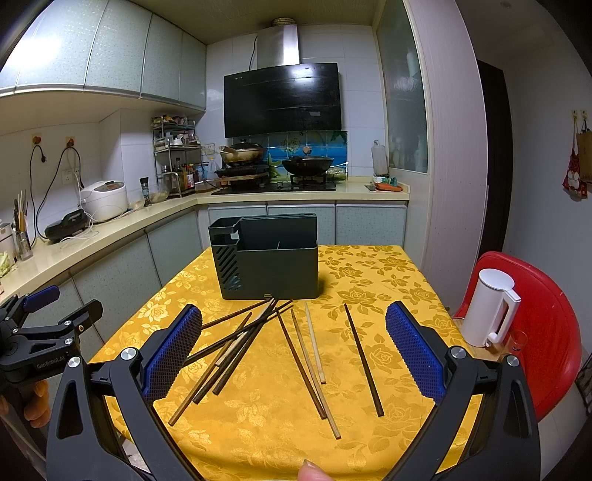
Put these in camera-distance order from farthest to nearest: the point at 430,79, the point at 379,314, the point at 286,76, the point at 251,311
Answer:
the point at 286,76 → the point at 430,79 → the point at 251,311 → the point at 379,314

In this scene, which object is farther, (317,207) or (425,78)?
(317,207)

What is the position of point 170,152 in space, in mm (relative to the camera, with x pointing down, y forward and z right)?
(-639, 1351, -869)

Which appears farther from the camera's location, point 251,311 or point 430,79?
point 430,79

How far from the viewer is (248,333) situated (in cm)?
36.4

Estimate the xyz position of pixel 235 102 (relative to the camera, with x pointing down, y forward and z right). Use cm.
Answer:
(-103.4, 140.7, -42.9)

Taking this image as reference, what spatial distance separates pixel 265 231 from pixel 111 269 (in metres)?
0.682

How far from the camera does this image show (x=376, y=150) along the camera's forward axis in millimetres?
1422

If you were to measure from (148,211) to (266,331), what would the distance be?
1.004 metres

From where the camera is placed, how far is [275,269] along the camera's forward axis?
0.444 m

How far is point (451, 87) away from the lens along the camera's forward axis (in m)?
0.607

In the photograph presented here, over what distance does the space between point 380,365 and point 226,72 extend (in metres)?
2.073

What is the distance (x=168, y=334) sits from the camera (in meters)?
0.078

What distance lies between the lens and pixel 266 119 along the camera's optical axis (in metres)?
1.433

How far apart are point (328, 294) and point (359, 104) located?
1516 mm

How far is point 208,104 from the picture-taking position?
5.093 feet

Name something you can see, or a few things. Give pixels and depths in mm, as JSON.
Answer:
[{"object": "yellow tablecloth", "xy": [389, 266], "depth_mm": 572}, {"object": "holder", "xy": [278, 270], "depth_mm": 445}, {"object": "chopsticks", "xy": [362, 359], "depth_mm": 301}]

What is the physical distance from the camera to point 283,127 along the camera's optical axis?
1.443 meters
